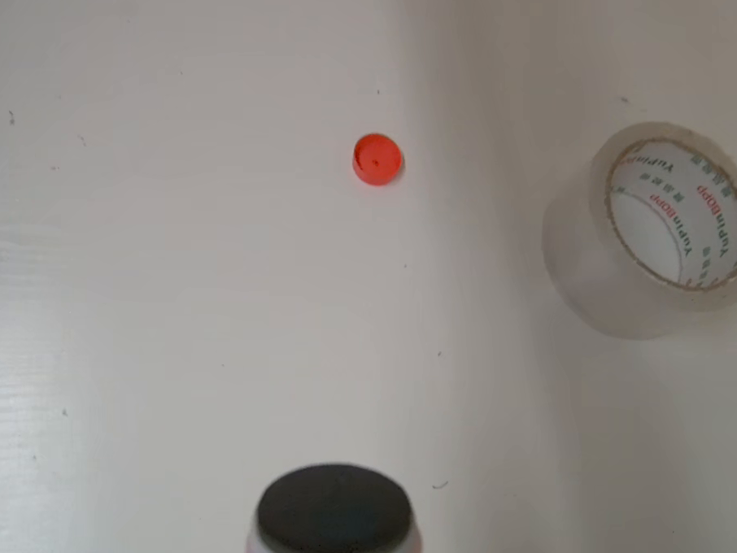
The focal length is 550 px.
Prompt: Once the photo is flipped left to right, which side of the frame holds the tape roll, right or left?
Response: left

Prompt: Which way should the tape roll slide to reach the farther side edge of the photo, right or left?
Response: left

